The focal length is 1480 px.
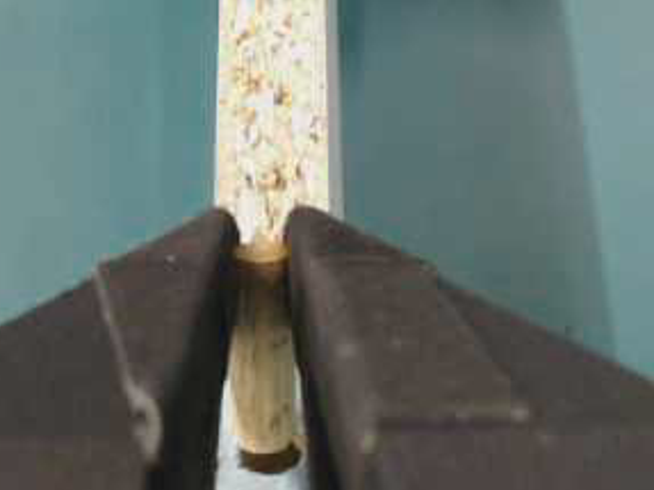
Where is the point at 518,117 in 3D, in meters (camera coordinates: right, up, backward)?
(0.034, 0.023, -0.267)

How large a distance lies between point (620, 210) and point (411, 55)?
0.051 m

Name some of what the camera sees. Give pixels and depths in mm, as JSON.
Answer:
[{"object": "rod", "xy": [265, 384], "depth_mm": 163}]

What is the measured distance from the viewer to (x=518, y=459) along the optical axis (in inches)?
3.19

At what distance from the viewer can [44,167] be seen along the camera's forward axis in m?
0.268

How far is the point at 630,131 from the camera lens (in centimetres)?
26.4

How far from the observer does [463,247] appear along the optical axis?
25.2 cm

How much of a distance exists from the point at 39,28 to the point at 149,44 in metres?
0.023

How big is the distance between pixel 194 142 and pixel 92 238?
27 mm

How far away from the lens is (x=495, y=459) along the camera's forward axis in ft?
0.266

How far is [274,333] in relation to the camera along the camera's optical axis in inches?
6.39

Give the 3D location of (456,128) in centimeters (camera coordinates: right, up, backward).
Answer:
(2.3, 2.1, -26.7)

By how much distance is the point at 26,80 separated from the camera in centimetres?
28.0

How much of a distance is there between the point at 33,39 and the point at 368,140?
7.1 cm

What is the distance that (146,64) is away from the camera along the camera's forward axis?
0.921 ft
